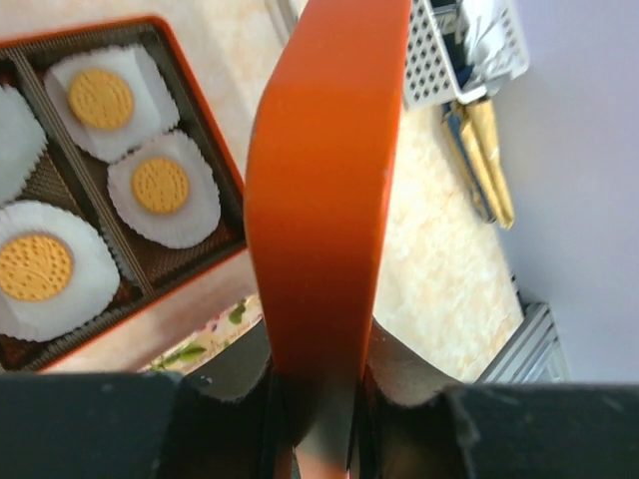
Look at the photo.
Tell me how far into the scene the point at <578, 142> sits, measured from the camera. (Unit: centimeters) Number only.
63.1
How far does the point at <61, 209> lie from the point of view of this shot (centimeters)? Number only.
31.6
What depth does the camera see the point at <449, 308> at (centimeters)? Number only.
62.0
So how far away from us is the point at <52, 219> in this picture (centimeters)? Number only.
31.6
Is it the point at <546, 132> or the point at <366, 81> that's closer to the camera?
point at <366, 81>
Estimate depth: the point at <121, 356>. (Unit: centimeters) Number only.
35.6
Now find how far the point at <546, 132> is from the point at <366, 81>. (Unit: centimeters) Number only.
70.7
